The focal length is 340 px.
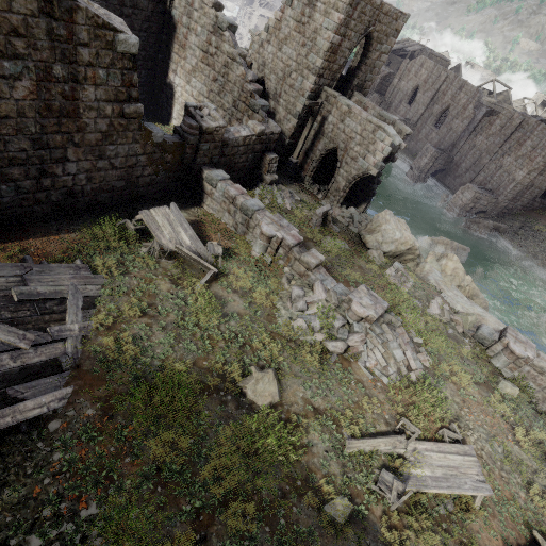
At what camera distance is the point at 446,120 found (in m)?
47.6

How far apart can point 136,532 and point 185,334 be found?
5.07 meters

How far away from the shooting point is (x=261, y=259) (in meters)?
14.2

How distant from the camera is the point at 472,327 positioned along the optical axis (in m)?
15.9

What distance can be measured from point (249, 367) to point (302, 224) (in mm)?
10143

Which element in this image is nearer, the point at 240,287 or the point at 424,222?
the point at 240,287

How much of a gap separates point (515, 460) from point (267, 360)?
822 centimetres

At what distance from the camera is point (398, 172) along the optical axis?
46.4 m

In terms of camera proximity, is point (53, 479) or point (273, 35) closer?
point (53, 479)

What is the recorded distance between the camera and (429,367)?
41.1 feet

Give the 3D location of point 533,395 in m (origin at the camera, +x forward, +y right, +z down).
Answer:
(14.72, 10.87, 5.20)

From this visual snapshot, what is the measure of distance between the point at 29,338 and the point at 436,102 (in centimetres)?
5604

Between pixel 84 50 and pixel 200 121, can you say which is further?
pixel 200 121

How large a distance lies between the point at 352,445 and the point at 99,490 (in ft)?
19.8

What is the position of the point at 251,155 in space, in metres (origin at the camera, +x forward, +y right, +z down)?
(18.45, -1.20, -6.09)

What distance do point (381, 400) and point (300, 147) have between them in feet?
54.8

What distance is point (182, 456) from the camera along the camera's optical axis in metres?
7.16

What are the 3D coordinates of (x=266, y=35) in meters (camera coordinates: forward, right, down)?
(22.65, -0.52, -14.80)

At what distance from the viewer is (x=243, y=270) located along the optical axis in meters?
13.1

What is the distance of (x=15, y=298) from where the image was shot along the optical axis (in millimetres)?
7738

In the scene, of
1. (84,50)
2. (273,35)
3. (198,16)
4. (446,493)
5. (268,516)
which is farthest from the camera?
(273,35)

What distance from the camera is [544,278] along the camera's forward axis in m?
32.3

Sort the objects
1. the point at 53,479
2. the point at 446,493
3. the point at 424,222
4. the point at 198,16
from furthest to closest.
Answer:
1. the point at 424,222
2. the point at 198,16
3. the point at 446,493
4. the point at 53,479
